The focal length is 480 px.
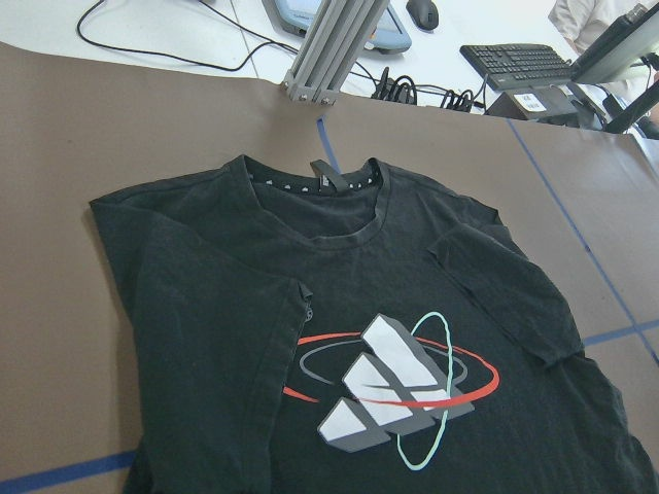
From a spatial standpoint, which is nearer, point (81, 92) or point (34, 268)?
point (34, 268)

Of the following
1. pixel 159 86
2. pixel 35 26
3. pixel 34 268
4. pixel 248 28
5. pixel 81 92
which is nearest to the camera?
pixel 34 268

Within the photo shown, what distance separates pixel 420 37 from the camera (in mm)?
1105

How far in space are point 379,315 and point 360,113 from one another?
0.997ft

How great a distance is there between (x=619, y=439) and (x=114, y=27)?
2.733ft

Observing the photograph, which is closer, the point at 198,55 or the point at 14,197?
the point at 14,197

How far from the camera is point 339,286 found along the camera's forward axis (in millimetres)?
472

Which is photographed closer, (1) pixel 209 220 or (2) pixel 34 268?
(2) pixel 34 268

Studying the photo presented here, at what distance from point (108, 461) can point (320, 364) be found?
177mm

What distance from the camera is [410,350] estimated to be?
468 millimetres

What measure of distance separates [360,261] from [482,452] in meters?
0.21

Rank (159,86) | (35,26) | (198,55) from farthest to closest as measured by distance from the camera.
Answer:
(198,55), (35,26), (159,86)

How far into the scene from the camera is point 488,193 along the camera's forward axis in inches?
26.87

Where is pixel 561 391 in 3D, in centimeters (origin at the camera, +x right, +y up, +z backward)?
(25.3, -15.5, -52.3)

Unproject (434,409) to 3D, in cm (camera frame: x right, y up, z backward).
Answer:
(9.6, -14.8, -44.4)

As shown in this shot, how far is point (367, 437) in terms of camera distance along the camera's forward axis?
15.73 inches

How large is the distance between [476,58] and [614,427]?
0.88m

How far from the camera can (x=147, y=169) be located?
0.45 metres

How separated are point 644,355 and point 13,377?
705 millimetres

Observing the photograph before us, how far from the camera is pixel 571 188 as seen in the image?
2.610 ft

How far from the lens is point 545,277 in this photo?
1.847 ft

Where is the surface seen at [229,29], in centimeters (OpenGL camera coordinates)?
(-17.0, 37.2, -80.6)

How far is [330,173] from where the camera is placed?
548 millimetres
